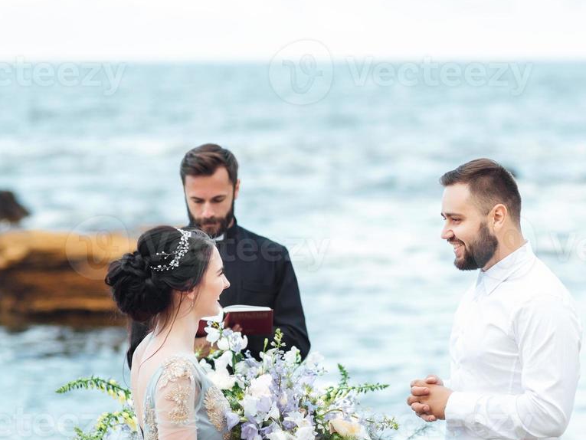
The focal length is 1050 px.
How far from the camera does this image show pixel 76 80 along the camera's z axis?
71.0 m

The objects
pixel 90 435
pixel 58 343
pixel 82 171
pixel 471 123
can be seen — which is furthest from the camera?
pixel 471 123

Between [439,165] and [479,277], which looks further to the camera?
[439,165]

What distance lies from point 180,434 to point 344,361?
33.6 feet

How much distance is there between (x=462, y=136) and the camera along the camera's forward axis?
46.5 meters

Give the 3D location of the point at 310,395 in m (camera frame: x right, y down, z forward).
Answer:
(0.06, 0.62, 3.67)

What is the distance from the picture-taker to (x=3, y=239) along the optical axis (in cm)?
1553

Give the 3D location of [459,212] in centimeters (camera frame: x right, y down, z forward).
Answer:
(58, -3, 366)

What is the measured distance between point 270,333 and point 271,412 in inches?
34.6

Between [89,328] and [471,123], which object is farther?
[471,123]

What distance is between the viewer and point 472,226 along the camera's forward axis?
3655 millimetres

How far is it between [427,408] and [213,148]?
6.96 ft

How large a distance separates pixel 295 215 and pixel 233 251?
70.0ft

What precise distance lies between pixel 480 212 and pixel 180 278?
106cm

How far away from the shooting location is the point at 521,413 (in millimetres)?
3399

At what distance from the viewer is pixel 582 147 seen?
140 ft

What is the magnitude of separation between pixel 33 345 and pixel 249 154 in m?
25.1

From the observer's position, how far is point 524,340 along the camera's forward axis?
350cm

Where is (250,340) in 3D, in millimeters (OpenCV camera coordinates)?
(-188, 531, 4638)

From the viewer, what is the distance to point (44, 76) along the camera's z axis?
69.6 m

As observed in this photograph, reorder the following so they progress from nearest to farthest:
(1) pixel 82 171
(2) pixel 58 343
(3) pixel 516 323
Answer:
(3) pixel 516 323, (2) pixel 58 343, (1) pixel 82 171

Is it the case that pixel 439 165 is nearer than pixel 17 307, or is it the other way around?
pixel 17 307

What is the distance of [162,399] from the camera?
336 centimetres
